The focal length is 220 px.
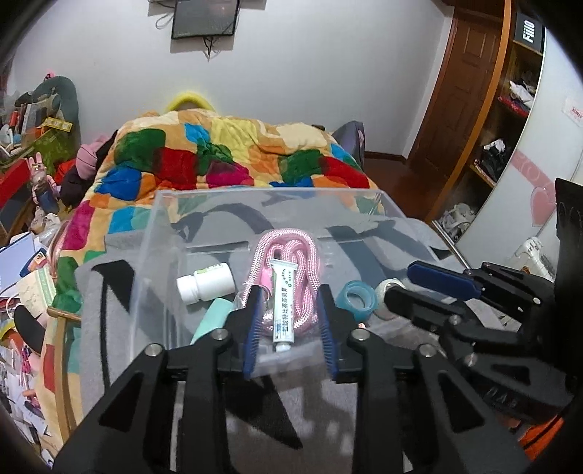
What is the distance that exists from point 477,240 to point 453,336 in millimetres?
1395

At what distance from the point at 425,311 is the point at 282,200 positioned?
0.167 meters

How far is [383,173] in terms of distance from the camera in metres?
1.947

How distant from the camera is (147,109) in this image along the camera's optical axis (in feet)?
3.645

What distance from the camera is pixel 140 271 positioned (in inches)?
4.72

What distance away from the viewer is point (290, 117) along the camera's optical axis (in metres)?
1.570

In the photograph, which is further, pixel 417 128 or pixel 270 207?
pixel 417 128

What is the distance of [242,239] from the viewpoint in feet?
0.813

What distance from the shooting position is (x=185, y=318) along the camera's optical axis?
6.99 inches

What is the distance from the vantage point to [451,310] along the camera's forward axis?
94 millimetres

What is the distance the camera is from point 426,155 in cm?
188.9

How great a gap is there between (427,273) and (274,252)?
5.68 inches

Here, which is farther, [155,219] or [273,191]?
[273,191]

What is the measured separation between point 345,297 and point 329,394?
0.093m

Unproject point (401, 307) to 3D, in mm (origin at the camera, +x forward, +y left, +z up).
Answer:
(118, -66, -43)

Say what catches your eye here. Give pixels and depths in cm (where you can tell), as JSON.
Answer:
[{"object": "patchwork quilt", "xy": [218, 156], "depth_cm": 64.8}, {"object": "bagged pink rope", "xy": [291, 251]}, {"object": "clear box", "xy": [153, 233]}, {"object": "white tube", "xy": [283, 308], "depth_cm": 15.8}, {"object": "white bottle", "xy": [205, 286], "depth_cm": 17.7}]

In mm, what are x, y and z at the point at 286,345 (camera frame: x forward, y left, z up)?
(142, 3, -76)

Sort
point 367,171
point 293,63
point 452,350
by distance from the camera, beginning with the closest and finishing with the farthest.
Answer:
point 452,350, point 293,63, point 367,171
